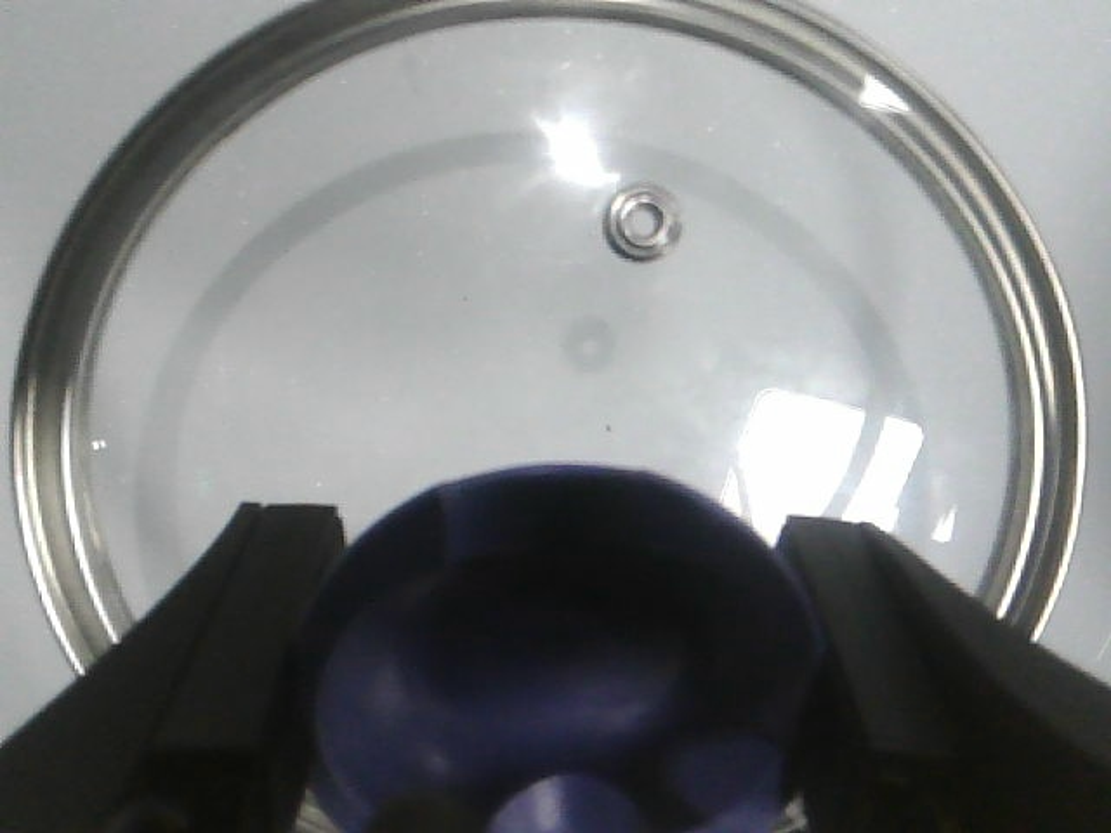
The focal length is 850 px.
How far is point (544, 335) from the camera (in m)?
0.175
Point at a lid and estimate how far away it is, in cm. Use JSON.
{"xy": [252, 294], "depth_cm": 17.2}
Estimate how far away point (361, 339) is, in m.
0.175
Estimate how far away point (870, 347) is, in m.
0.176
